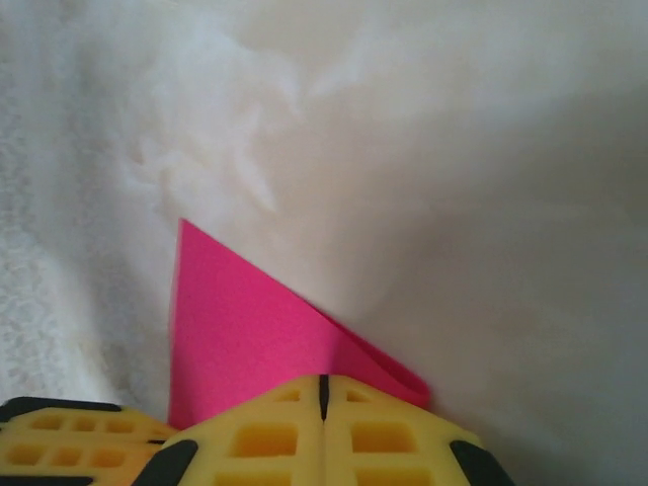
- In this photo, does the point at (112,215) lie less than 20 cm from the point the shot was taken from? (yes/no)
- yes
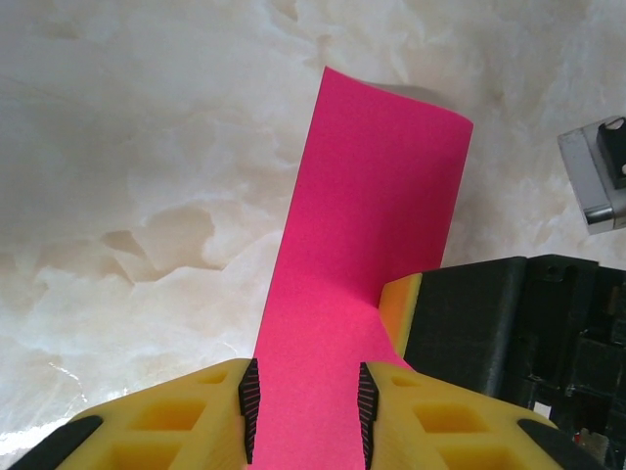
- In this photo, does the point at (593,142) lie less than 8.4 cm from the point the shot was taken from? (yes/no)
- no
